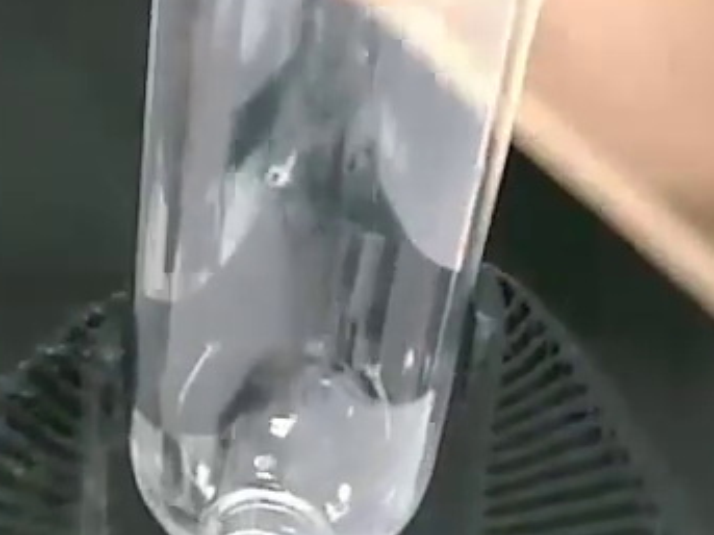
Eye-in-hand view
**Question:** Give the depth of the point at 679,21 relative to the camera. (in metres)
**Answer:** about 0.233 metres

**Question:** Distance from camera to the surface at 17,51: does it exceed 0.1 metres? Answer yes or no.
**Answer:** yes

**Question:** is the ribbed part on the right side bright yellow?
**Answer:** no, the ribbed part on the right is dark, close to black.

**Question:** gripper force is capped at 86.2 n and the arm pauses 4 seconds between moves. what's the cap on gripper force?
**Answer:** the gripper force is capped at 86.2 n.

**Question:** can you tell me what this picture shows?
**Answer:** a close-up of a clear, shiny, rounded container in front of dark ribbed pieces, with a blurry tan shape in the upper right corner.

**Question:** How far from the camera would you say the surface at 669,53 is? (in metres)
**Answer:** about 0.236 metres

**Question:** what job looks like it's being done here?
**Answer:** it looks like a clear container is being held or handled, though the exact goal isn't clear.

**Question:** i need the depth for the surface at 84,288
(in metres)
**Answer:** about 0.233 metres

